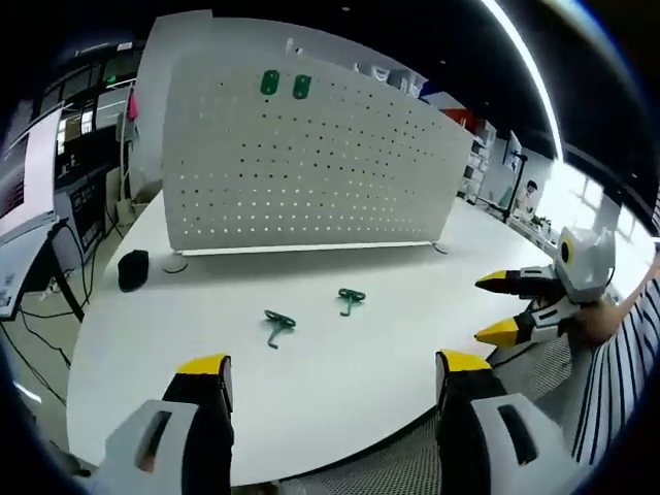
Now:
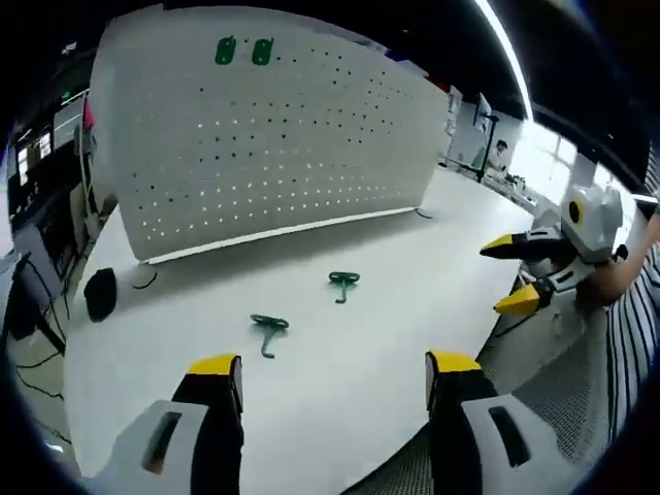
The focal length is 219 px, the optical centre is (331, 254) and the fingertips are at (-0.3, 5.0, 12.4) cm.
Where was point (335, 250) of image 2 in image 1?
[349, 270]
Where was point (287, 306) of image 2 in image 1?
[297, 309]
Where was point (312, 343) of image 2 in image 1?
[314, 344]
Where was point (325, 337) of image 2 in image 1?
[326, 341]
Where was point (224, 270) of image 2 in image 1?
[248, 272]
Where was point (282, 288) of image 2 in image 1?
[296, 295]
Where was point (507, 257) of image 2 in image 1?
[502, 291]
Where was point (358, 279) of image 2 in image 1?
[364, 298]
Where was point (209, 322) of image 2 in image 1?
[228, 311]
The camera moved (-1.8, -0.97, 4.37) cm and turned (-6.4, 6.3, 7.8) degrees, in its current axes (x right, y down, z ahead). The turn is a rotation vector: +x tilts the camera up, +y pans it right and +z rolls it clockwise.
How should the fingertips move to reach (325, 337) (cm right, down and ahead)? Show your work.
In image 1: (326, 341)
Lens distortion: small
Without the rotation = (326, 341) rotated by (6.4, -6.3, -7.8) degrees = (312, 316)
Disparity in y = 316 - 337 = -21 px
Pixels from centre = 316 - 254 = 62 px
Depth = (focal length * move down - pixels from centre * move ahead) / disparity = (219 * (-0.97) - 62 * 4.37) / (-21) = (-212.43 - 270.94) / (-21) = -483.37 / (-21) = 23.0 cm
Right of the camera ~ -0.7 cm
Down from the camera ~ 9.3 cm
From the fingertips = (right, down, depth) - fingertips = (-0.7, 9.3, 23.0) - (-0.3, 5.0, 12.4) = (-0.4, 4.3, 10.6) cm
Between the fingers? no
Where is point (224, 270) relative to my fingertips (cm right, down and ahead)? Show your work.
In image 1: (248, 272)
Lens distortion: small
Without the rotation = (248, 272) rotated by (6.4, -6.3, -7.8) degrees = (222, 261)
Disparity in y = 261 - 270 = -9 px, too small to triangulate
Depth ~ 30.0 cm
Right of the camera ~ -16.1 cm
Down from the camera ~ 2.5 cm
From the fingertips = (right, down, depth) - fingertips = (-16.1, 2.5, 30.0) - (-0.3, 5.0, 12.4) = (-15.8, -2.5, 17.6) cm
Between the fingers? no
